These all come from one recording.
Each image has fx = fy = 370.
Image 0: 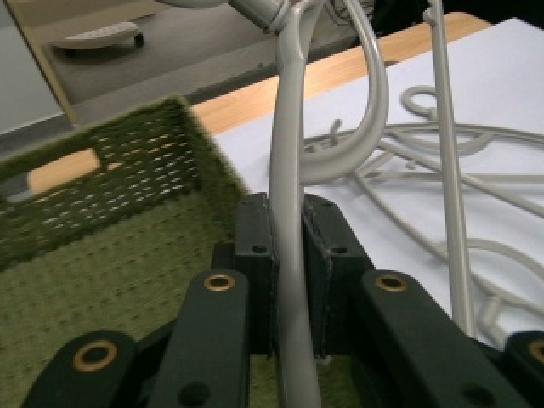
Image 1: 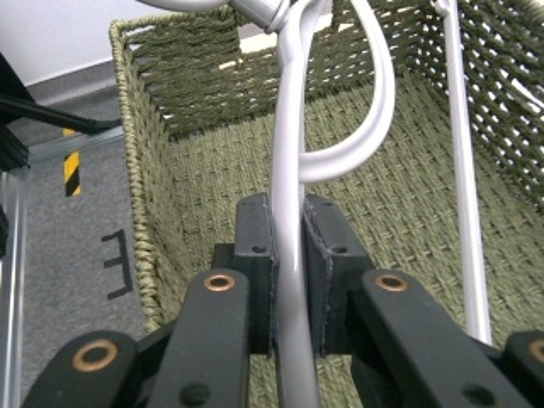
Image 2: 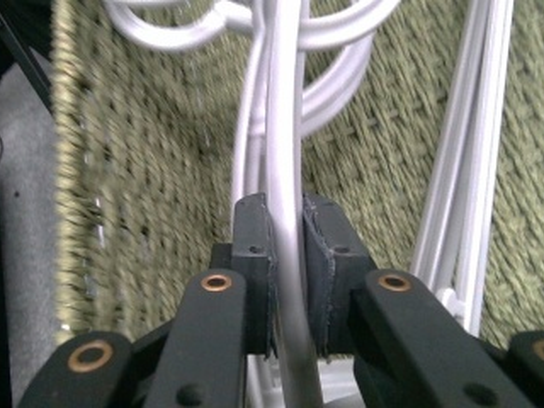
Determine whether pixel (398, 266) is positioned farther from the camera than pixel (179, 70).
No

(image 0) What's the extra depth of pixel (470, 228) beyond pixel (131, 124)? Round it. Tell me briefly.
Estimated 0.07 meters.

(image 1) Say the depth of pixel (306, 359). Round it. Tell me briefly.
0.08 meters from the camera.

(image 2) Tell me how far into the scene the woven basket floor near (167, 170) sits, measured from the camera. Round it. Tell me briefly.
Around 0.17 meters.

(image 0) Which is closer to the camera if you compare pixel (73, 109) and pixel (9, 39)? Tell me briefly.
Should be pixel (9, 39).

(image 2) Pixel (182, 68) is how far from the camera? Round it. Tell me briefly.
Maybe 0.25 meters.

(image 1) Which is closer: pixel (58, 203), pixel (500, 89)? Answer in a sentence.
Pixel (500, 89) is nearer the lens.

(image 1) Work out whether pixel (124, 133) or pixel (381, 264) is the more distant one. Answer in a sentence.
My answer is pixel (381, 264).

